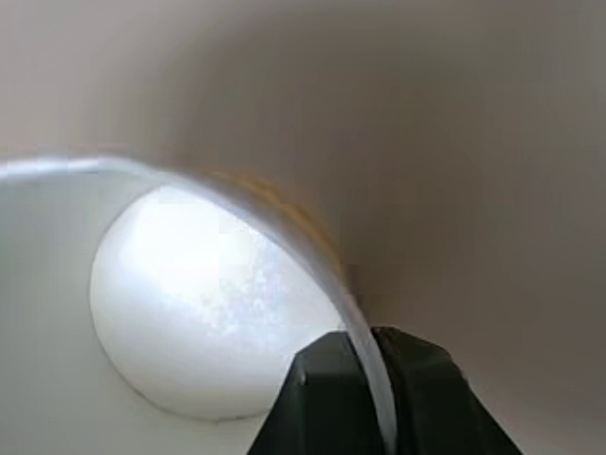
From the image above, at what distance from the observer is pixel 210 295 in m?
0.138

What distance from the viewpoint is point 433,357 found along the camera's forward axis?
0.250 feet

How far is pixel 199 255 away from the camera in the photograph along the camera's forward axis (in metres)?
0.137

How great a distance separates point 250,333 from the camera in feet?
0.453

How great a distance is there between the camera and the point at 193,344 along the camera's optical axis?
0.458 ft

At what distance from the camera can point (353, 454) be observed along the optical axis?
65 mm

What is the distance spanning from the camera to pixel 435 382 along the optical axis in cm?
7.2

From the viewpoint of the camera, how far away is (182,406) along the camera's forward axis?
143 millimetres

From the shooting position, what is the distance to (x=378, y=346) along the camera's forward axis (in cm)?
7.8

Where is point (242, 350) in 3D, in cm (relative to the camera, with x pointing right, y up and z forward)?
(-1.1, -2.3, 13.9)

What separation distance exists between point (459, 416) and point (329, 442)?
0.042 feet

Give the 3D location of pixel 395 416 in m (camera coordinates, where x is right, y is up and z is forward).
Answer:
(0.009, -0.018, 0.071)

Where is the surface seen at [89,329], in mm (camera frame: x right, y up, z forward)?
(-41, -20, 140)

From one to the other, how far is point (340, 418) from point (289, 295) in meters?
0.067
